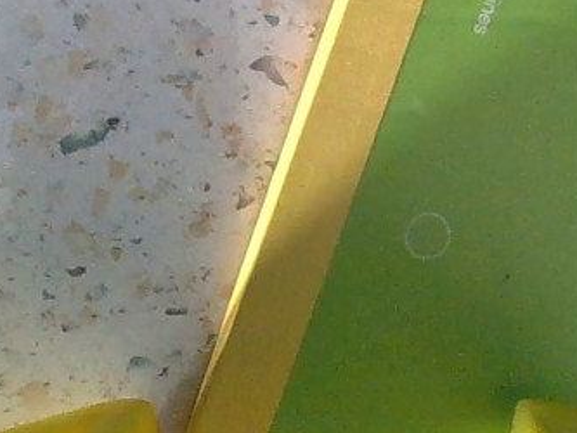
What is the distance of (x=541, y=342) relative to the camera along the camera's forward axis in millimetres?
93

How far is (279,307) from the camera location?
3.51 inches

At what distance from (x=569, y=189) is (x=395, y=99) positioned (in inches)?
1.07

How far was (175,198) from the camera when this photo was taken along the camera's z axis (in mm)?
89

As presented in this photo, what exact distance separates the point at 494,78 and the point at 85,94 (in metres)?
0.05

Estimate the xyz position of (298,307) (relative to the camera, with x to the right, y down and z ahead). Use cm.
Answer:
(0.1, 1.2, 8.9)

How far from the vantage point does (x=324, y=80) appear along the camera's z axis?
85mm

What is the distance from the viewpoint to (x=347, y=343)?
3.57 inches

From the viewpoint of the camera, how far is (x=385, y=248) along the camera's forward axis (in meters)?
0.09

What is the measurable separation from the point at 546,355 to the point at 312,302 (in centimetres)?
3.4

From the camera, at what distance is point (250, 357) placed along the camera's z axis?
90 mm

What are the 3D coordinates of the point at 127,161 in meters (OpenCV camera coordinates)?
(-0.020, -0.007, 0.086)

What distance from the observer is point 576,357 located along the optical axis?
0.308 ft

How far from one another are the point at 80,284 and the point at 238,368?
2.3 centimetres

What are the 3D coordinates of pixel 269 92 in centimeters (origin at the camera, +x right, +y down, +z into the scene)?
(-0.2, -1.6, 8.8)

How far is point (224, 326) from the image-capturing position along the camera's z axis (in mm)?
92

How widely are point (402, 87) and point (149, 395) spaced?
53mm
